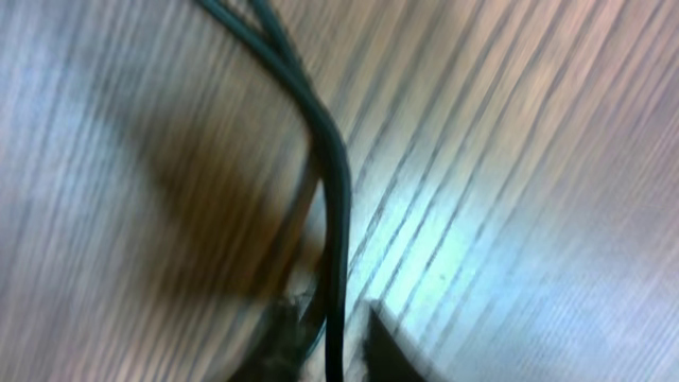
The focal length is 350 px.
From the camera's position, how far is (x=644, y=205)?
128 millimetres

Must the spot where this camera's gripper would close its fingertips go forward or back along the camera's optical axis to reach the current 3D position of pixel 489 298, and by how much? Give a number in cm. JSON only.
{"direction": "forward", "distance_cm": 2.7}

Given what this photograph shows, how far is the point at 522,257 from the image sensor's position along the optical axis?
0.120 m

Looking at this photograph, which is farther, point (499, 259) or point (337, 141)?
point (499, 259)

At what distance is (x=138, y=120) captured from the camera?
0.079m

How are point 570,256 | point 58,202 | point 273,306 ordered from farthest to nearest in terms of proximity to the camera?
point 570,256, point 273,306, point 58,202

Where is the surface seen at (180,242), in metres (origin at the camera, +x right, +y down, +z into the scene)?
(-0.040, 0.014, 0.089)

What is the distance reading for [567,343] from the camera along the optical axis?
140 mm

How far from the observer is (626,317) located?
14.5 centimetres

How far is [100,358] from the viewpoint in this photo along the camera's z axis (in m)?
0.092

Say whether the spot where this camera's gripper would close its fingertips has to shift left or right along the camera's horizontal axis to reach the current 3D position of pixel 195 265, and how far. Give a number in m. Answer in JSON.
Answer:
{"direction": "left", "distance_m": 0.037}

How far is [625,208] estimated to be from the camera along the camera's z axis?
126mm

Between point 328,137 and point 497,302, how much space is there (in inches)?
3.46

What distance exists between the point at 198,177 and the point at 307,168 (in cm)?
2.7

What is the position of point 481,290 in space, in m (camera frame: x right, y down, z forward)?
(0.050, 0.035, 0.120)

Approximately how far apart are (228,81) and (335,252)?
54 millimetres

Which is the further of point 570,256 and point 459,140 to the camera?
point 570,256

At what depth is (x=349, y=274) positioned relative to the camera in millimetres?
104

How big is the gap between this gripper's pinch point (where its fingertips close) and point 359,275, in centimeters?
1.5

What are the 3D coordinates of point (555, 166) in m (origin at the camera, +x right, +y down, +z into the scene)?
(0.072, -0.008, 0.112)

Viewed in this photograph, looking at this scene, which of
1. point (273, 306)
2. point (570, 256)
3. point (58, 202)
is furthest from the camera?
point (570, 256)

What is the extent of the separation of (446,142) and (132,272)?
0.302ft

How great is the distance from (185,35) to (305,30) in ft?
0.089

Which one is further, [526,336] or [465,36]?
[526,336]

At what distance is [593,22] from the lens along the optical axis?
10.1 cm

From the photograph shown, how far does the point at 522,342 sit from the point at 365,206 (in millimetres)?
91

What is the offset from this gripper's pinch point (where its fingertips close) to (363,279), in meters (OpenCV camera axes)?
(0.008, -0.007, 0.011)
